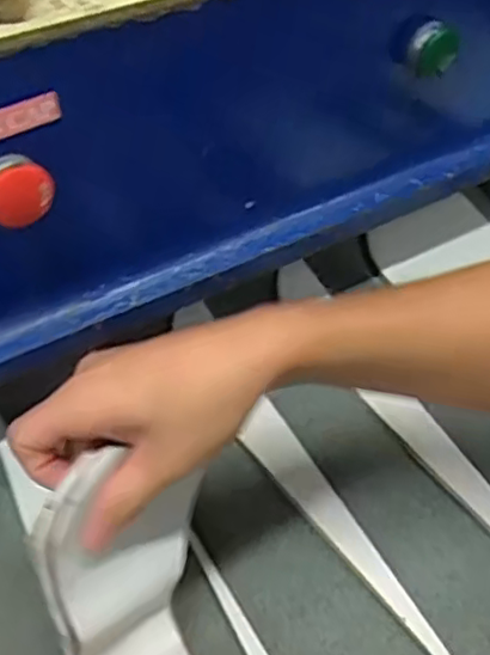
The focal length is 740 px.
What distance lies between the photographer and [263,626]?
0.503 m

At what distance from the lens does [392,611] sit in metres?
0.513

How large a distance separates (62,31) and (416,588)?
0.426m

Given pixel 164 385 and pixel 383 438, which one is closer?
pixel 164 385

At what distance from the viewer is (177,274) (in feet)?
1.809

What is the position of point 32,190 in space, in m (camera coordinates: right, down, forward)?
(-0.121, -0.078, 0.415)

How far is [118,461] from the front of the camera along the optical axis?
370mm

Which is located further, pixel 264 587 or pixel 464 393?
pixel 264 587

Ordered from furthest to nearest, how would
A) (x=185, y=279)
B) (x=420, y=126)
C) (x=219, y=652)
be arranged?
(x=420, y=126) → (x=185, y=279) → (x=219, y=652)

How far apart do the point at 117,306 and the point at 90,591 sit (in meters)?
0.196

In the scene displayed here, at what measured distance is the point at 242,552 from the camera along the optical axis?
53.4 cm

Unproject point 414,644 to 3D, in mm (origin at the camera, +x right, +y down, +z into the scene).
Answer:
(111, 209, 499)

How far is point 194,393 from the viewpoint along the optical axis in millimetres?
371

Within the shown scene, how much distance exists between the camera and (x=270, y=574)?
1.726ft

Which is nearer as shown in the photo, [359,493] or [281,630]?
[281,630]

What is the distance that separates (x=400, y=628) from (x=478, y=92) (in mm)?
532

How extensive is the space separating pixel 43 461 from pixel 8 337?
5.68 inches

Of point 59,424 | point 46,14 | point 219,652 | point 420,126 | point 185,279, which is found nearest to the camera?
point 59,424

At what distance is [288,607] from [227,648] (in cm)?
5.0

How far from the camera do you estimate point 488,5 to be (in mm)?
643

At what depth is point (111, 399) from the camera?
0.364 metres

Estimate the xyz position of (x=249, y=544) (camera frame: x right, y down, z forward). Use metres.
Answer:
(0.003, 0.156, 0.538)

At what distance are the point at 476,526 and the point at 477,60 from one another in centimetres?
44.0
